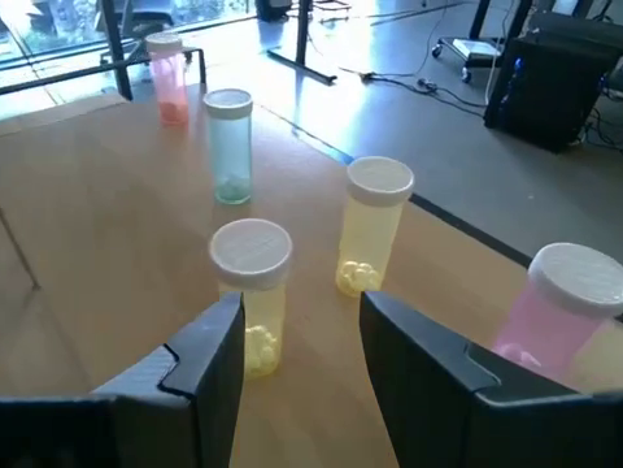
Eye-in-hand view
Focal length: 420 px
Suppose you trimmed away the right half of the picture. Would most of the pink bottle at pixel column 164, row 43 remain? yes
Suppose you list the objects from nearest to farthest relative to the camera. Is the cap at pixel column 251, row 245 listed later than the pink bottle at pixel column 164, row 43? no
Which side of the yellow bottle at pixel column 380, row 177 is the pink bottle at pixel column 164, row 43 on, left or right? left
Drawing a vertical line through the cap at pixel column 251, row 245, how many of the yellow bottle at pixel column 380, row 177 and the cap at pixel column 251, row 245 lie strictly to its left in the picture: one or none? none
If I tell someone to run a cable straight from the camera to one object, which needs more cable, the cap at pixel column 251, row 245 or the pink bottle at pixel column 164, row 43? the pink bottle
